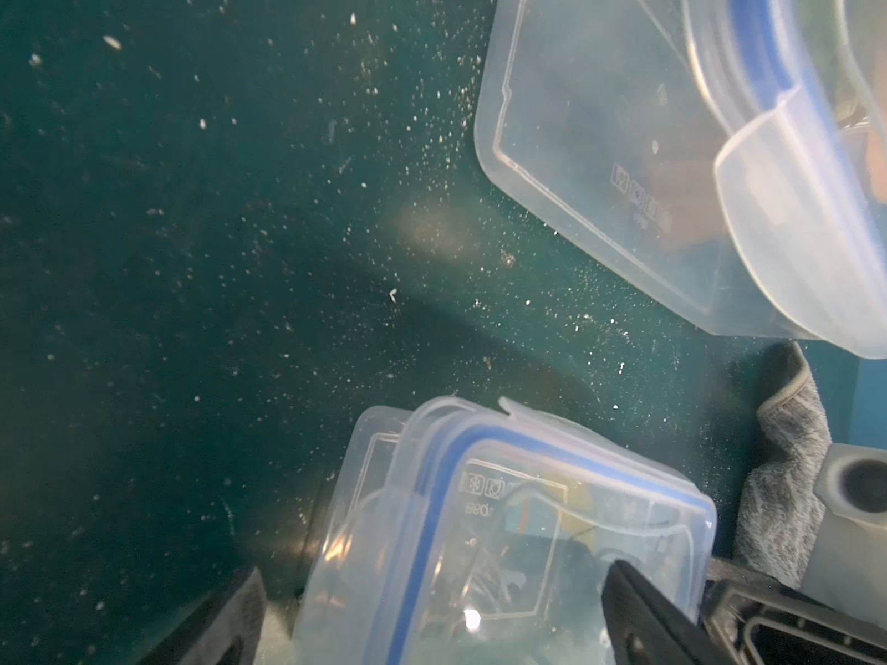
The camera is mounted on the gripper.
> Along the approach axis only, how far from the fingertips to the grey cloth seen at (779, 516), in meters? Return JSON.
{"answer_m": 0.13}
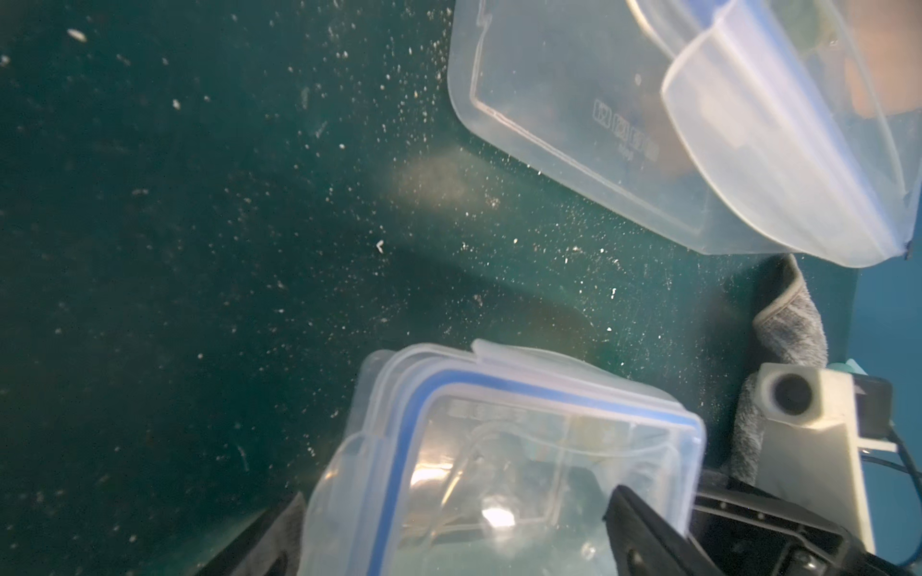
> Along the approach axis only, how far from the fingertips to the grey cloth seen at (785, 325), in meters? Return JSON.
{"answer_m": 0.16}
